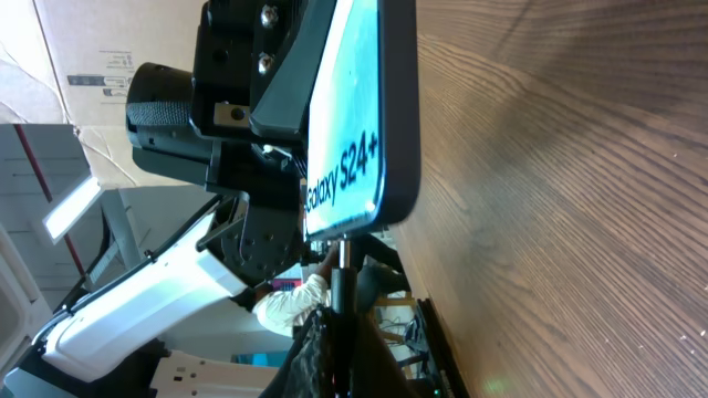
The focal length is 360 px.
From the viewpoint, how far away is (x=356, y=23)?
0.254ft

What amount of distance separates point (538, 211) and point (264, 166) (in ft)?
0.707

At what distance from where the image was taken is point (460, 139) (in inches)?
16.37

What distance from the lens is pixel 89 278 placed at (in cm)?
286.2

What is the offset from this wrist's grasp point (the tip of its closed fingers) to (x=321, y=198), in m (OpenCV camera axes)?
(-0.008, -0.035, 0.005)

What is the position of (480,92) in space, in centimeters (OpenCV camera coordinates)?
(13.3, -10.8, 36.7)

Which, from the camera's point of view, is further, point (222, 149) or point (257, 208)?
point (257, 208)

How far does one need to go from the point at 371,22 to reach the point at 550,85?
25.2cm

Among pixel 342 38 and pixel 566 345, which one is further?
pixel 566 345

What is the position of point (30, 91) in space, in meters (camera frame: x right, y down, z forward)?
(-0.603, -0.200, 0.668)

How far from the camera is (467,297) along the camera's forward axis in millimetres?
410

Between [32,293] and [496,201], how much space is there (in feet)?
7.939

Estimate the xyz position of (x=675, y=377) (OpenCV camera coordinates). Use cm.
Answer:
(16.8, 9.4, 18.5)

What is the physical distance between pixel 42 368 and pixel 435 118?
0.504 metres

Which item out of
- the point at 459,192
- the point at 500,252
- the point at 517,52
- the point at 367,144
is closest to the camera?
the point at 367,144

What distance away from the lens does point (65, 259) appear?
2.754 metres

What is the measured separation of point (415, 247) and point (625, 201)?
0.392 metres

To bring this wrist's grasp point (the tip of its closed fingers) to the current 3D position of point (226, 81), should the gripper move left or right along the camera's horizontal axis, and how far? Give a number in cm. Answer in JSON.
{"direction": "left", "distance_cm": 5.8}

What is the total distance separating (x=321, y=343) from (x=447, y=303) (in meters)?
0.432

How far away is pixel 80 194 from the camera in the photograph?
209.5cm

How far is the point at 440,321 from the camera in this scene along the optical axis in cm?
49.2

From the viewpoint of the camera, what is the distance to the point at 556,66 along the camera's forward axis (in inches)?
10.17

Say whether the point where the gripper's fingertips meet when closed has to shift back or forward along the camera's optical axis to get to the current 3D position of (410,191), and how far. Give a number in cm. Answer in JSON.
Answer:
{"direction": "back", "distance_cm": 3.8}

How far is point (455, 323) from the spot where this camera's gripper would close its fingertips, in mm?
395

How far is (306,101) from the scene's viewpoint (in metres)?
0.136

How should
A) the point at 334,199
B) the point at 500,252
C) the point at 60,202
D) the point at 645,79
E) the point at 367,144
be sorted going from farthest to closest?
1. the point at 60,202
2. the point at 500,252
3. the point at 645,79
4. the point at 334,199
5. the point at 367,144

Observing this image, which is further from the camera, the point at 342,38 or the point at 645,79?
the point at 645,79
